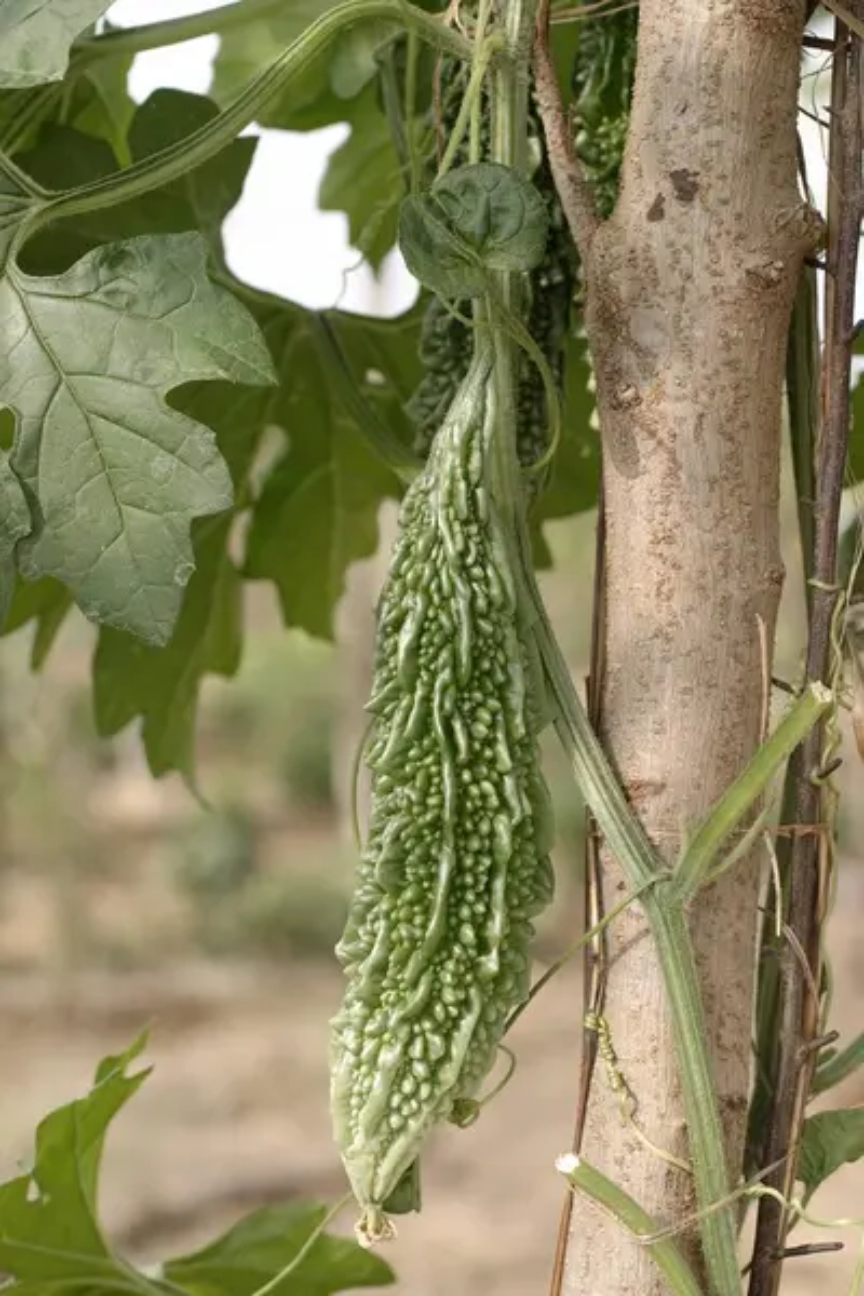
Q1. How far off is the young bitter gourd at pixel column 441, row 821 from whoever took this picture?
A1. 59.6 cm.

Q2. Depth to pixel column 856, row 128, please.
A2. 62.9 cm.

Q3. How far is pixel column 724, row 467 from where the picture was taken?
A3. 60.9 cm.

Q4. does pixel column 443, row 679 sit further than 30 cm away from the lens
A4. Yes.

